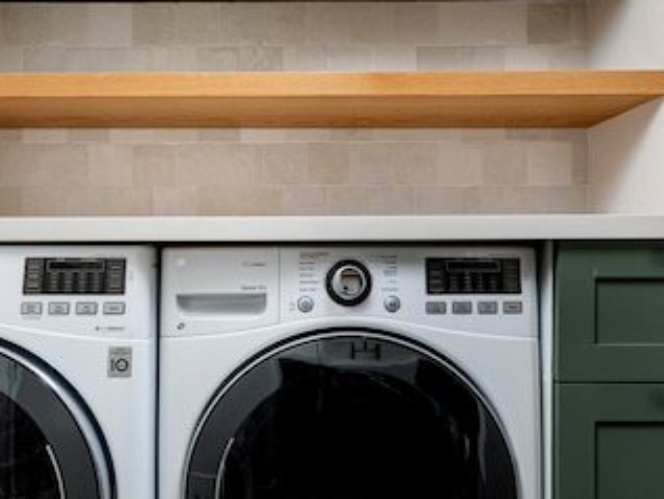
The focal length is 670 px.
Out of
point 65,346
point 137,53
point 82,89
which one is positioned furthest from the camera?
point 137,53

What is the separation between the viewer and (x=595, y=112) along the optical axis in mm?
1791

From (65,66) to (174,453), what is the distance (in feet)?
4.14

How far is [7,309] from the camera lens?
44.6 inches

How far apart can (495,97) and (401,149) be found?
380mm

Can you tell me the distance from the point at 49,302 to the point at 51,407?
179 mm

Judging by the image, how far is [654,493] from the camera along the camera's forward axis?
1200 mm

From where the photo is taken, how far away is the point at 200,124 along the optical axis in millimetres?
1882

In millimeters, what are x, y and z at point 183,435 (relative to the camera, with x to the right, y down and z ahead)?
(-263, 325, 1160)

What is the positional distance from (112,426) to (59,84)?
86 centimetres

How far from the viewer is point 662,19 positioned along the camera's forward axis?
62.5 inches

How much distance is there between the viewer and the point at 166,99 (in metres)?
1.61

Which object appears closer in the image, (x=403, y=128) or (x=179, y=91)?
(x=179, y=91)

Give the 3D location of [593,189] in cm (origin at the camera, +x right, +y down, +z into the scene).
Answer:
(75, -17, 196)

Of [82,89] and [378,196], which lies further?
[378,196]

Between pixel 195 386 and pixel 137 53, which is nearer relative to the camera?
pixel 195 386

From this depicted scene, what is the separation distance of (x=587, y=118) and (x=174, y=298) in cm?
129

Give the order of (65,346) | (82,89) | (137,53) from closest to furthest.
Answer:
(65,346)
(82,89)
(137,53)

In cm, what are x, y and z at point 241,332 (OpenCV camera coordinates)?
(-16, 15, 117)

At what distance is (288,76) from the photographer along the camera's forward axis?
157 centimetres

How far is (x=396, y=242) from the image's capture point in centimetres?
120

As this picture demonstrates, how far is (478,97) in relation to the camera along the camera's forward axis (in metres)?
1.63

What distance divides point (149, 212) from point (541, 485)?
125 cm
